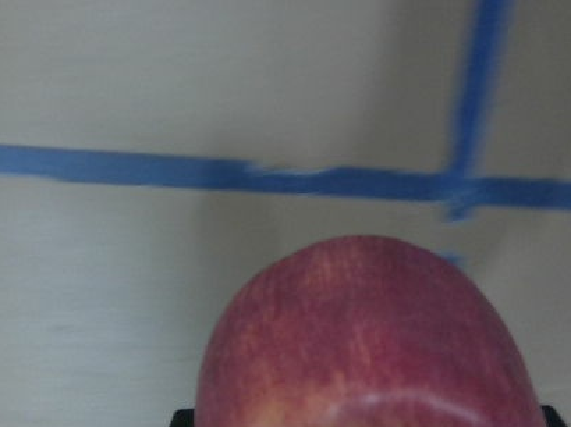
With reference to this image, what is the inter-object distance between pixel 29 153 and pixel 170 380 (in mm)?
87

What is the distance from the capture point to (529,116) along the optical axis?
0.19 metres

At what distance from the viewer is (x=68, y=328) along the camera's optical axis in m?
0.21

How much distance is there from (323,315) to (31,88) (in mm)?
110

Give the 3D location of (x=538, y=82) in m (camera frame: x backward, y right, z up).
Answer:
(-0.185, 0.074, 0.038)

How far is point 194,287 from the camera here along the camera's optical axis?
20.7 centimetres

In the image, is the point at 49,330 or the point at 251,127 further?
the point at 49,330

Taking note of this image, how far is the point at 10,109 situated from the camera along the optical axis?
18.5 centimetres

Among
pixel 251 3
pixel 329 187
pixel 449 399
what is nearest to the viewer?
pixel 449 399

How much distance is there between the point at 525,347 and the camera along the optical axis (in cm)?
21.9

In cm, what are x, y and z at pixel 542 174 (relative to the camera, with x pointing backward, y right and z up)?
(-19.5, 7.9, 1.2)

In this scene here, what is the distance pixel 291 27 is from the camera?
17.8 centimetres

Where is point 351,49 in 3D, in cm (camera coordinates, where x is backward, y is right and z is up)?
(-18.0, 1.9, 4.6)

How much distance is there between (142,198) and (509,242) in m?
0.12

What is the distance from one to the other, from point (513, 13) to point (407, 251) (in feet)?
0.26

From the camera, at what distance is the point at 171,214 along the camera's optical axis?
0.650 feet

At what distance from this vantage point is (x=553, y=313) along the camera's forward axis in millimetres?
214

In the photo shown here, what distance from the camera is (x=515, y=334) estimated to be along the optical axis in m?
0.22

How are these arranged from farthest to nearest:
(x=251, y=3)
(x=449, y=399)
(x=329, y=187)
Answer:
(x=329, y=187) → (x=251, y=3) → (x=449, y=399)

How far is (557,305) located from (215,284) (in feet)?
0.37

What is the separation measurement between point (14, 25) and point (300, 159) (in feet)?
0.28

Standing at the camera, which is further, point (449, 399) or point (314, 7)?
point (314, 7)

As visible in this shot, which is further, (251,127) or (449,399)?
(251,127)
